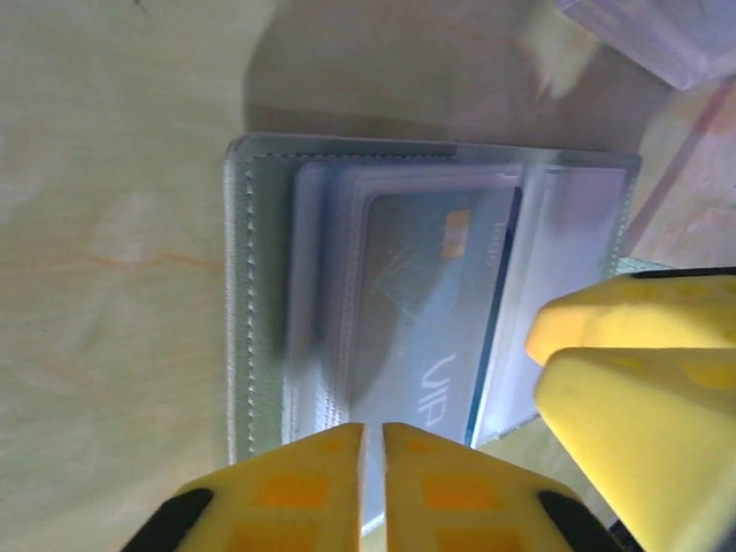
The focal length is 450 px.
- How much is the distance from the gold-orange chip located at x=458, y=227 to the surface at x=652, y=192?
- 5.7 in
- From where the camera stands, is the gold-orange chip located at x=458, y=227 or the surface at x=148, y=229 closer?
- The surface at x=148, y=229
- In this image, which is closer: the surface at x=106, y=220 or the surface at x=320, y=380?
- The surface at x=106, y=220
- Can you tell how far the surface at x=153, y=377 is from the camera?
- 3.2 in
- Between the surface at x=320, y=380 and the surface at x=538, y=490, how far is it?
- 1.8 in
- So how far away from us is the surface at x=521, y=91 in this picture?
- 4.7 in
